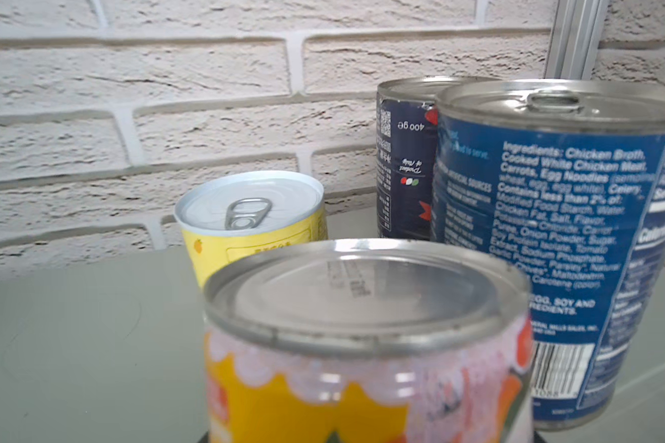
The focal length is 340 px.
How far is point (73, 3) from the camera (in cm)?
23.6
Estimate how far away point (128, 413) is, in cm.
14.4
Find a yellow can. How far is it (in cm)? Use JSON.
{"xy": [249, 213], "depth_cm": 16.6}
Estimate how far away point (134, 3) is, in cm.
24.6
